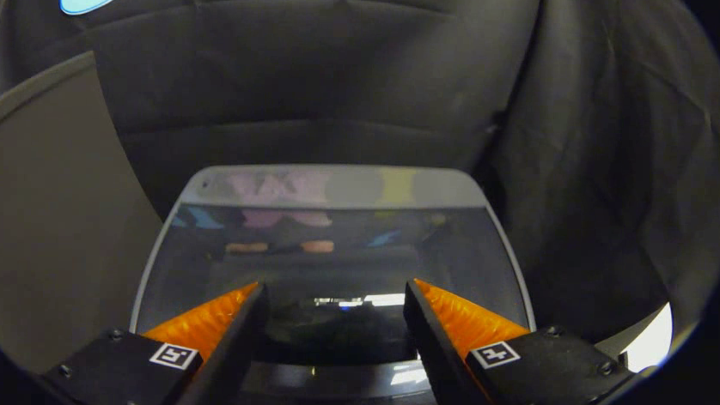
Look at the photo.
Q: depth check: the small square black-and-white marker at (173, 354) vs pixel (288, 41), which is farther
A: pixel (288, 41)
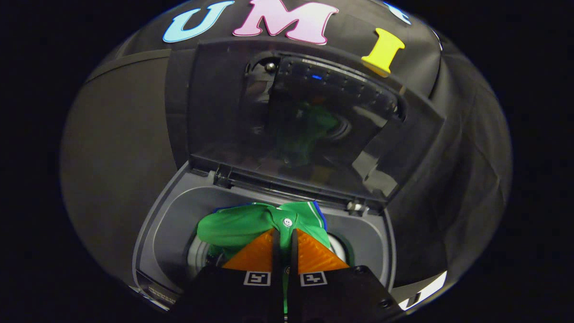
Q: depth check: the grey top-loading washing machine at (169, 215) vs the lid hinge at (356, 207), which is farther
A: the lid hinge
